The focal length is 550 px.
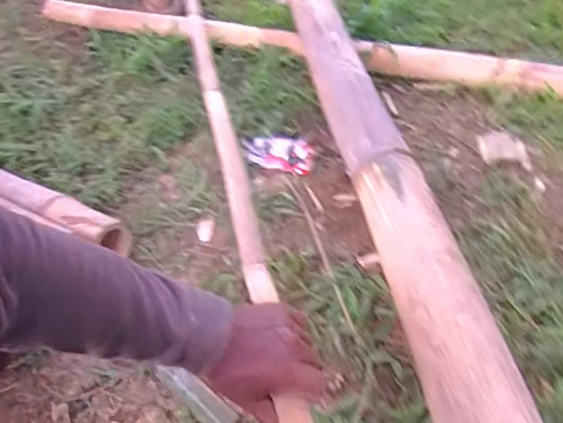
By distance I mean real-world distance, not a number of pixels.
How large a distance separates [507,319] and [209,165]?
1.928 ft

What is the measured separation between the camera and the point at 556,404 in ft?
2.01

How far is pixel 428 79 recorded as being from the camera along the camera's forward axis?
3.674 feet

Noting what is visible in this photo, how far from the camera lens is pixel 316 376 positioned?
0.48 meters

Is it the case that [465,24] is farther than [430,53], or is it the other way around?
[465,24]

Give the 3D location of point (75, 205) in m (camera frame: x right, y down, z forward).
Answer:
(-0.337, -0.009, 0.895)

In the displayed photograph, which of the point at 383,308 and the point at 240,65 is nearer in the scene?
the point at 383,308

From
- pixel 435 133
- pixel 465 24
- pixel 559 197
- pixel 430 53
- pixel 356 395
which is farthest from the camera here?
pixel 465 24

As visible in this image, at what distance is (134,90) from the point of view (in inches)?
49.67

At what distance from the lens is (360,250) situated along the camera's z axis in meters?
0.85

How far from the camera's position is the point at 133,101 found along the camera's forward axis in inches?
49.33

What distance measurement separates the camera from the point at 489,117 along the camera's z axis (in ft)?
3.41

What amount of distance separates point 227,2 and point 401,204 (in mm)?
1107

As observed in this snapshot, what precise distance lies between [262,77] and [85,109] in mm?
441

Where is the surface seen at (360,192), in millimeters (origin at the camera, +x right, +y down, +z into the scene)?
(104, -25, 722)

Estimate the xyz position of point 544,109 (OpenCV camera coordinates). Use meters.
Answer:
(0.479, -0.186, 1.004)

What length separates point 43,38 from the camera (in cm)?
156.4

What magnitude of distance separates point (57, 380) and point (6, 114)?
780mm

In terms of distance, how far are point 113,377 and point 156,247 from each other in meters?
0.25

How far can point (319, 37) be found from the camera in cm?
103.1

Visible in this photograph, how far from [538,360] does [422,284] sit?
204 mm

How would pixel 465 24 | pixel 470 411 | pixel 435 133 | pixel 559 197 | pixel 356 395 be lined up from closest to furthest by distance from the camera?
pixel 470 411
pixel 356 395
pixel 559 197
pixel 435 133
pixel 465 24

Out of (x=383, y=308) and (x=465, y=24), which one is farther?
(x=465, y=24)
